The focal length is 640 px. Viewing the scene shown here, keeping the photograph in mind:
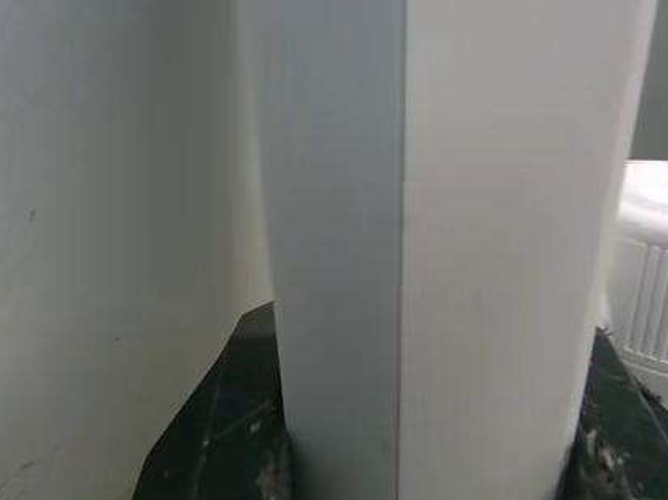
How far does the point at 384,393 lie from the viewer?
0.056m

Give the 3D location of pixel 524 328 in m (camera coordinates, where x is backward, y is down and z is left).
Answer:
(-0.055, 0.007, -0.017)

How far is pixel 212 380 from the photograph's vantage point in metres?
0.069

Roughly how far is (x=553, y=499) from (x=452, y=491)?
1.1cm

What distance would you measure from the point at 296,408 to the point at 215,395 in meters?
0.010

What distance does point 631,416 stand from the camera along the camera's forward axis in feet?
0.199

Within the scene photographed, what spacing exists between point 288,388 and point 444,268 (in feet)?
0.064

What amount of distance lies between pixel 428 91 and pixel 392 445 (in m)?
0.031

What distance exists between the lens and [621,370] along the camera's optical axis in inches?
2.66

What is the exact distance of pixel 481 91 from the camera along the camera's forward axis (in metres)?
0.050

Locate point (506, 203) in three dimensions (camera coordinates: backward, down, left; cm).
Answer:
(-5.3, -0.4, -1.4)

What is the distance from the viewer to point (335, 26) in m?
0.051

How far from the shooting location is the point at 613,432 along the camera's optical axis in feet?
0.193

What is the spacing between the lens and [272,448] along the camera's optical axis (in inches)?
2.38

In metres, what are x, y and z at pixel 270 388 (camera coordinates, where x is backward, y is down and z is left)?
(-0.066, 0.014, 0.007)

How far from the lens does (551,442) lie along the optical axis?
0.060m
